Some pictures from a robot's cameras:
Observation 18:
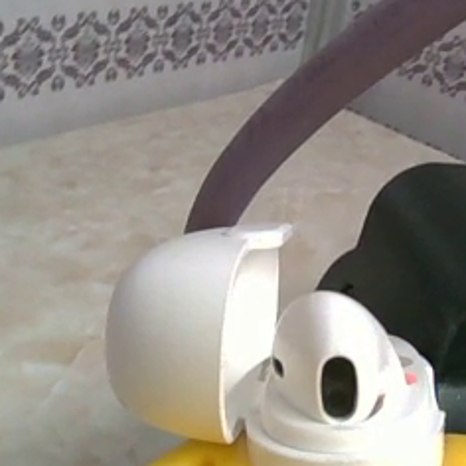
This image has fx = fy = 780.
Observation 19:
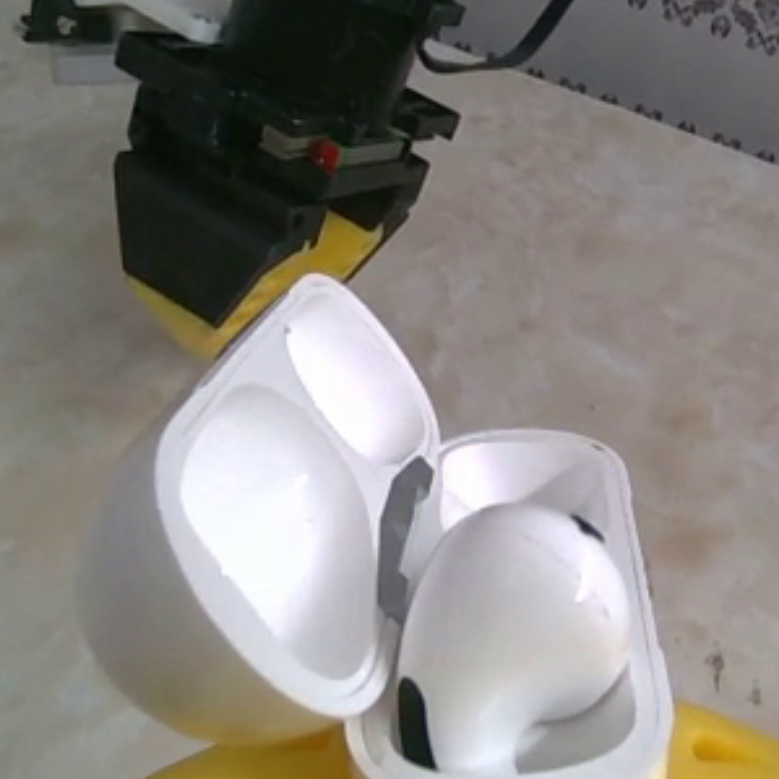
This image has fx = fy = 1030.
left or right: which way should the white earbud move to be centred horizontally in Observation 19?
Left.
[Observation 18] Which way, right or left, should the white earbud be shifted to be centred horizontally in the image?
Left.
